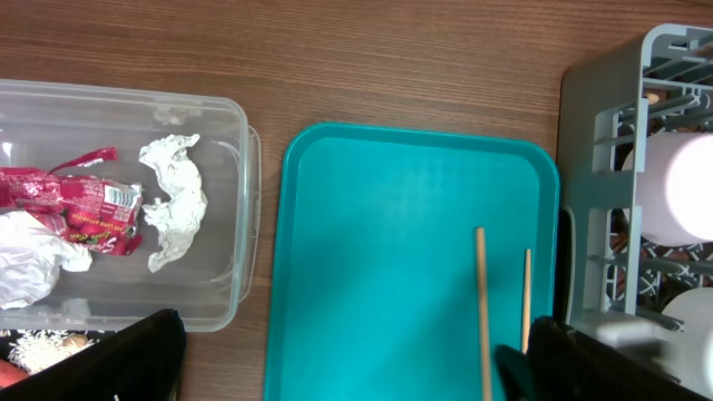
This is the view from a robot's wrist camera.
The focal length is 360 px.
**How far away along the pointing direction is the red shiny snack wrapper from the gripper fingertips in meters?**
0.238

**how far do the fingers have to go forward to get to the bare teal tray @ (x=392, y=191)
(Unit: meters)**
0.293

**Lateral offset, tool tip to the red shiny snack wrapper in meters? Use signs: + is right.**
-0.265

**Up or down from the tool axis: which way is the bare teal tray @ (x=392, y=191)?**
down

